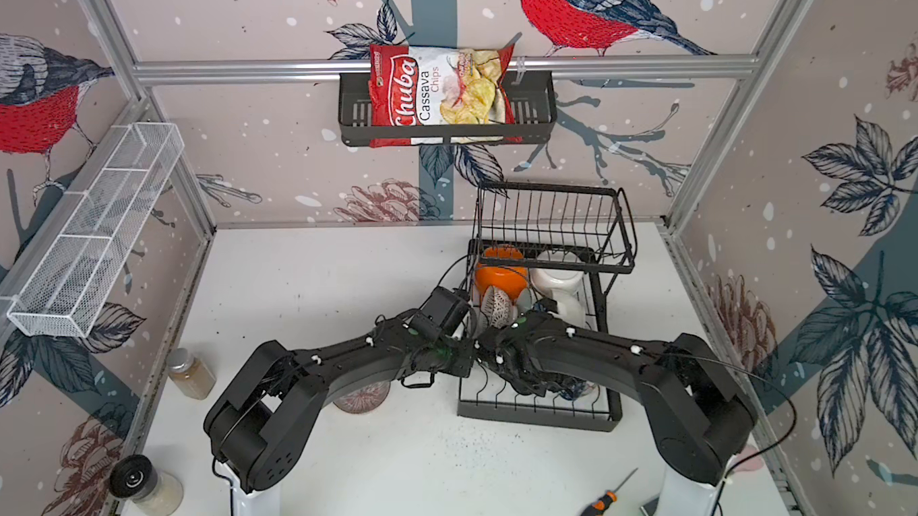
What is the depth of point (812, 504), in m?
0.85
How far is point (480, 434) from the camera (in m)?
0.89
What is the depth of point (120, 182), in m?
0.87
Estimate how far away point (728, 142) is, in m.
1.06
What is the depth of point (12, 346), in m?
0.69
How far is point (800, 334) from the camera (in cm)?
86.1
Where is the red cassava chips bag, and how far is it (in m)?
(408, 84), 0.882 m
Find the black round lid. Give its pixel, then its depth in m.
(133, 467), 0.742 m
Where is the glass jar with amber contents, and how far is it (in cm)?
(189, 373), 88.2 cm
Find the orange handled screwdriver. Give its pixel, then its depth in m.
(593, 515), 0.790 m
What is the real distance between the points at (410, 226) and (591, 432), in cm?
64.4
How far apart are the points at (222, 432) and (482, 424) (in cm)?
52.9
